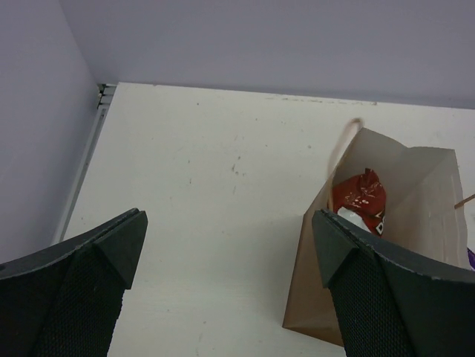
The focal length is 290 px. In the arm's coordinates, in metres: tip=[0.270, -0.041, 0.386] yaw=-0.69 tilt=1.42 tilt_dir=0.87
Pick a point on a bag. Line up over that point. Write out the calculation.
Bag: pixel (419, 178)
Where the gripper would land: (222, 324)
Offset right in the picture ≈ 0.236 m
Offset up in the picture ≈ 0.133 m
Picture right, in the arm's axes = (cos(yaw), sin(yaw)) = (cos(-0.69), sin(-0.69)) = (0.771, -0.637)
Picture up, in the arm's axes = (-sin(yaw), cos(yaw)) = (0.637, 0.771)
Move = offset right · picture right + offset up · picture up = 0.236 · (0.771, -0.637) + 0.133 · (0.637, 0.771) = (0.267, -0.048) m
Target = tip + move = (0.270, -0.041) + (0.267, -0.048) = (0.537, -0.089) m
Distance to move = √(0.267² + (-0.048)²) = 0.271 m
Lined up already (within 0.02 m)? 0.271 ≥ 0.02, so no
